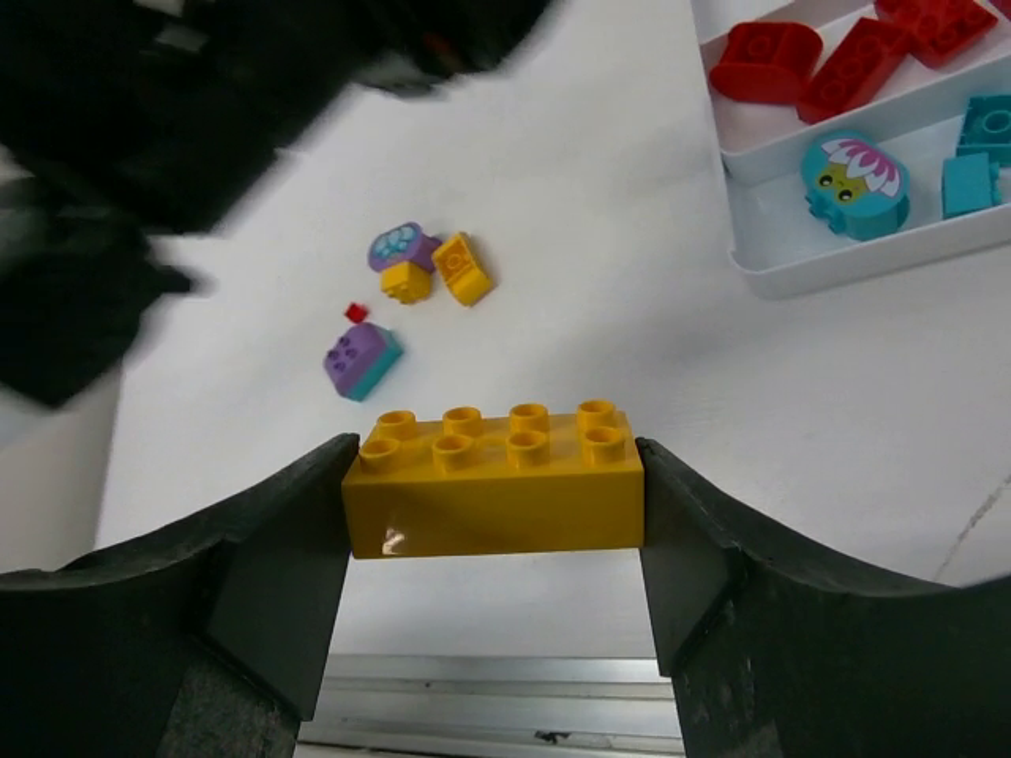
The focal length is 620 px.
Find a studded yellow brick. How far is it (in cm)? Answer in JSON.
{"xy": [531, 480], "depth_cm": 12.1}
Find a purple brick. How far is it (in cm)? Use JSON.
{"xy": [359, 348], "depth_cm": 52.0}
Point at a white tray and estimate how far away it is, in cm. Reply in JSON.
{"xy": [787, 253], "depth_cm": 38.7}
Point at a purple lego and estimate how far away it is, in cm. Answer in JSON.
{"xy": [405, 243], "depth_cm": 53.4}
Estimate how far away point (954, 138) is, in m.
0.355
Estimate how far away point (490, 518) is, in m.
0.124
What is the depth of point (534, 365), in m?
0.470
